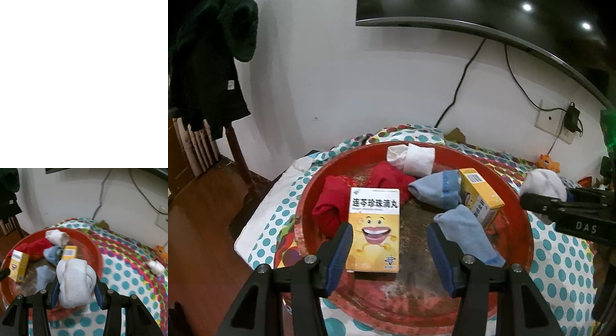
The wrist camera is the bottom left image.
Q: What's the spatial distance between the white rolled sock at (57, 236) and the bedspread at (130, 270)?
Options: 10.0 inches | 21.9 inches
A: 10.0 inches
Q: I'd like the distance from the camera to the surface at (95, 196).
Options: 24.3 inches | 12.4 inches
A: 12.4 inches
Q: Give me the range from the camera to the surface at (100, 239).
Options: 77.0 inches | 12.7 inches | 23.1 inches | 42.2 inches
A: 12.7 inches
Q: What is the depth value of the round red tray at (94, 249)?
Options: 9.3 inches | 17.0 inches
A: 9.3 inches
